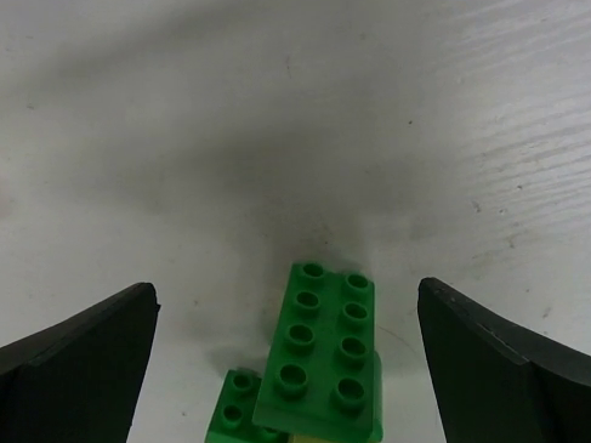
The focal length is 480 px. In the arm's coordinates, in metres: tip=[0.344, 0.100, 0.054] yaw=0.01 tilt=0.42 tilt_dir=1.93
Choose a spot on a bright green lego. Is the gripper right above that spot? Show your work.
Bright green lego: at (318, 391)
Where the gripper would land: (300, 244)
Gap right in the picture ~ 0.014 m
Gap up in the picture ~ -0.015 m
Picture right, in the arm's axes = (cos(yaw), sin(yaw)) = (cos(0.01), sin(0.01)) = (1.000, 0.010)
Picture up, in the arm's axes = (-sin(yaw), cos(yaw)) = (-0.010, 1.000)
Move = gap right * picture right + gap up * picture up = 0.014 * (1.000, 0.010) + (-0.015) * (-0.010, 1.000) = (0.014, -0.015) m
Goal = tip + move = (0.344, 0.100) + (0.014, -0.015) = (0.358, 0.085) m
Length of the move = sqrt(0.014**2 + (-0.015)**2) = 0.021 m
Lined up (within 0.02 m)? 0.021 >= 0.02, so no
